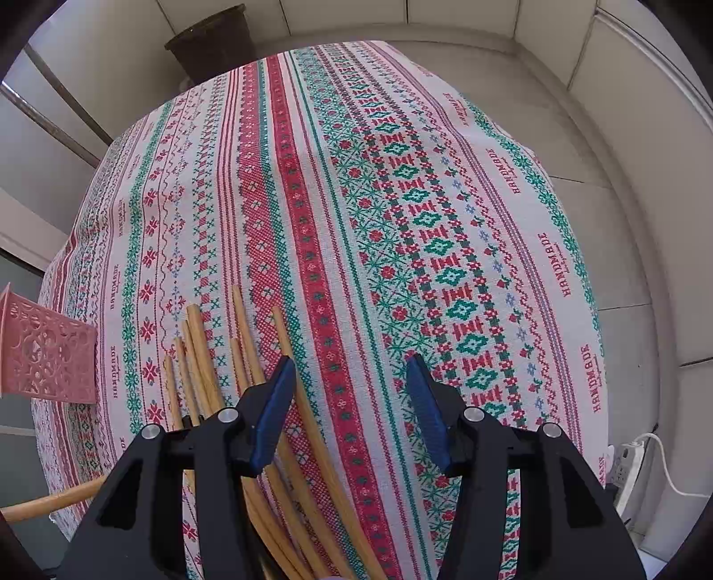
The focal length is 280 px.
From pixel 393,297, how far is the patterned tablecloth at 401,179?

7.6 centimeters

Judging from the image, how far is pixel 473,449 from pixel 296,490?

9.8 centimeters

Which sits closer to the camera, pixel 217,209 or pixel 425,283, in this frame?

pixel 425,283

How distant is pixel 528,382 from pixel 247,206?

19.3 centimeters

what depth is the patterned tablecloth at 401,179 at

15.7 centimeters

